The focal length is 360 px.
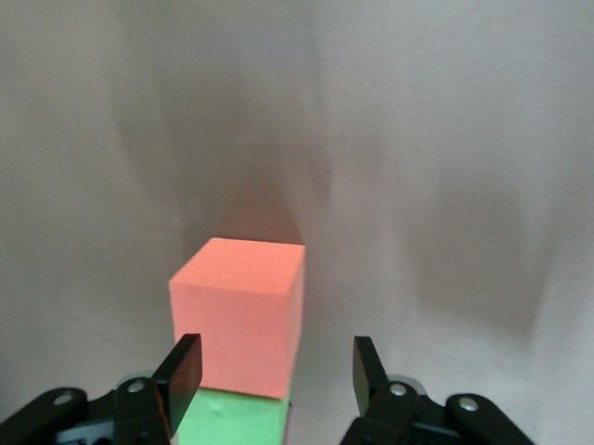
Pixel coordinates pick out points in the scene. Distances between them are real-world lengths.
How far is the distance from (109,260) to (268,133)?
14.8cm

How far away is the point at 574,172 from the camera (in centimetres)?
17.7

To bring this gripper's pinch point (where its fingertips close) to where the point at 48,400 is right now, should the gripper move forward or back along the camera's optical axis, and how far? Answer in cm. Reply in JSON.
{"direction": "back", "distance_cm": 6.3}

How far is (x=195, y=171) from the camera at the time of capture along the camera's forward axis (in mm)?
217

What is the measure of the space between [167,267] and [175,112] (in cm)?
10.3

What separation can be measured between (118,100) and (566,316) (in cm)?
28.7

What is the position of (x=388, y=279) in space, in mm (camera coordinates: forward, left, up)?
(215, -53, -32)

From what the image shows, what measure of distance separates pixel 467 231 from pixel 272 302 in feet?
0.37

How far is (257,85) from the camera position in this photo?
193 millimetres

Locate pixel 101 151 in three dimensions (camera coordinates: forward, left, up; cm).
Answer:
(22.5, 12.5, 4.7)

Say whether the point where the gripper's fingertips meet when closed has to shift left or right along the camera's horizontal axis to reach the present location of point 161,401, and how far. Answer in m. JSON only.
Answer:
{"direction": "left", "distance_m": 0.033}

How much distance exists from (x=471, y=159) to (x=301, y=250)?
10.4 centimetres

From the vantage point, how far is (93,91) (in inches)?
8.39

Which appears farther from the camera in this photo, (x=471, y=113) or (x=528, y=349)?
(x=528, y=349)

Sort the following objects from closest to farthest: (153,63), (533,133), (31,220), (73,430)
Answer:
(73,430) < (533,133) < (153,63) < (31,220)

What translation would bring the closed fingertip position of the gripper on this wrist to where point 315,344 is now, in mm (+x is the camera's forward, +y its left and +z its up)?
(76, -20, -17)

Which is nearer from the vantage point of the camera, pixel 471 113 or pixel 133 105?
pixel 471 113

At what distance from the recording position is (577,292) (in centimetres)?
19.5

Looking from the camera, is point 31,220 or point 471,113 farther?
point 31,220

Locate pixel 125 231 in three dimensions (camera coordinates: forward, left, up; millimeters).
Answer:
(242, 117, -3)

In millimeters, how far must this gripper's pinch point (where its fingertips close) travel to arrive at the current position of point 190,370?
40

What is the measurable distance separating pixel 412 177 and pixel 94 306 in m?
0.24

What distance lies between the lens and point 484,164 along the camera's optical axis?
18.4 cm

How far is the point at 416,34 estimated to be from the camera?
17.1 centimetres

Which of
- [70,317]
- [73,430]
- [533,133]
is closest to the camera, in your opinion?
[73,430]

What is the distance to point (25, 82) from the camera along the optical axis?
22.0cm

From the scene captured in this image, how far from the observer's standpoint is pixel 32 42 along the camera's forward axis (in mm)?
211
